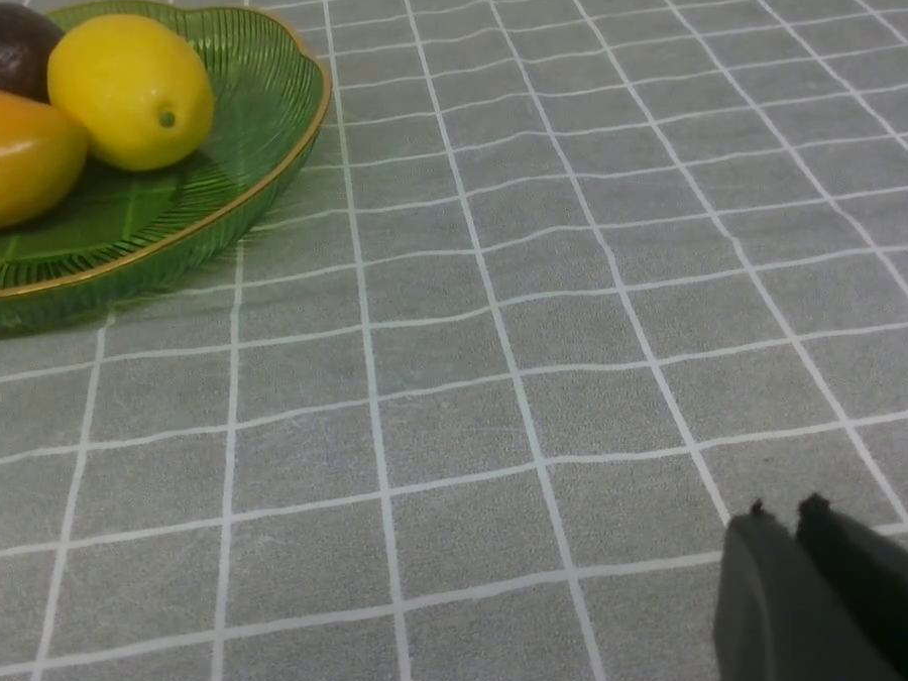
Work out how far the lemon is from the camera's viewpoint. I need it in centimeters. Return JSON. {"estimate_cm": 37.1}
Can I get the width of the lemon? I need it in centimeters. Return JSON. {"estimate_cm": 5.6}
